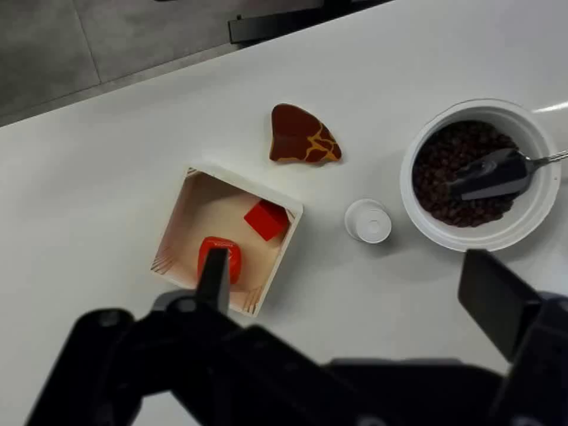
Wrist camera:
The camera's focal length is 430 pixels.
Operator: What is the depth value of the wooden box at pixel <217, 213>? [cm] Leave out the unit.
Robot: 51.8
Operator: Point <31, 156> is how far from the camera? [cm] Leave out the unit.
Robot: 51.9
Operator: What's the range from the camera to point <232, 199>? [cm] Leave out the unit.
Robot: 51.4
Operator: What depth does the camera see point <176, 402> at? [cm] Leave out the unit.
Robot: 56.2
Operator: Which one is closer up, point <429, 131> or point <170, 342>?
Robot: point <170, 342>
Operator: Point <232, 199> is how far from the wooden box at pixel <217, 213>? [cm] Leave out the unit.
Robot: 2.6
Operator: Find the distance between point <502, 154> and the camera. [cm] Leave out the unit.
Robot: 47.3
